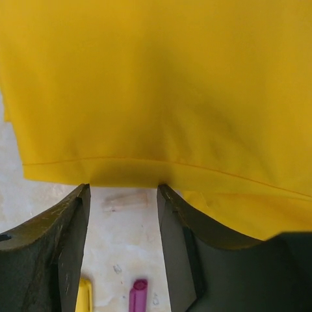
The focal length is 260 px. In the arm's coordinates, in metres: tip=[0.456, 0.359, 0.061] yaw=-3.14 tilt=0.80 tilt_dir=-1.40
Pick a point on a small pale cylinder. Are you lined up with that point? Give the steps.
Small pale cylinder: at (124, 199)
Spot straight below the gripper: (127, 189)
Gap right in the picture ≈ -0.006 m
Gap up in the picture ≈ -0.014 m
Picture right, in the arm's axes = (cos(yaw), sin(yaw)) = (cos(-3.14), sin(-3.14)) = (-1.000, -0.002)
Picture up, in the arm's axes = (-sin(yaw), cos(yaw)) = (0.002, -1.000)
Move = gap right × picture right + gap up × picture up = -0.006 × (-1.000, -0.002) + (-0.014) × (0.002, -1.000) = (0.006, 0.014) m
Target = tip + move = (0.456, 0.359) + (0.006, 0.014) = (0.462, 0.373) m
Distance to move = √(0.006² + 0.014²) = 0.015 m
Lined up (within 0.02 m)? 0.015 < 0.02, so yes
